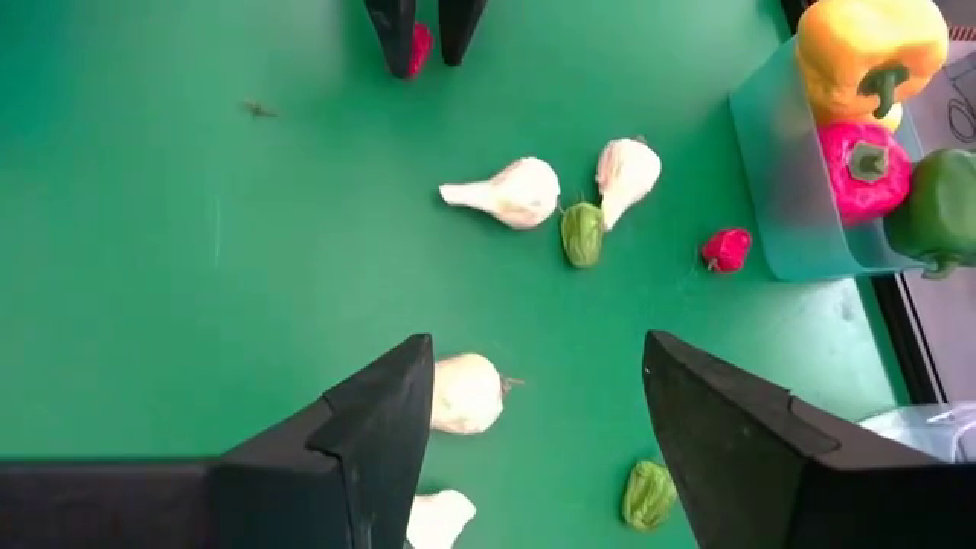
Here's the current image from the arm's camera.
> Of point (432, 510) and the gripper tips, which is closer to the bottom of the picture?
point (432, 510)
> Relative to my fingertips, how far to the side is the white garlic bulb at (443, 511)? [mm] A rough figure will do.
left 33
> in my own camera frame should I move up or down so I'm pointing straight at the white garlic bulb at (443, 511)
down
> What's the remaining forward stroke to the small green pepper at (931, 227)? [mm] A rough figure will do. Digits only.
226
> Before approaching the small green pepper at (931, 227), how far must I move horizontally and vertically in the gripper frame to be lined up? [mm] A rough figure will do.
right 290; down 32
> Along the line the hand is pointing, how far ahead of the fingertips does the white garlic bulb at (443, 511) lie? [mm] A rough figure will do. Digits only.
89
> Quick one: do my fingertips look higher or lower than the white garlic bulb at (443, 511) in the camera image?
higher
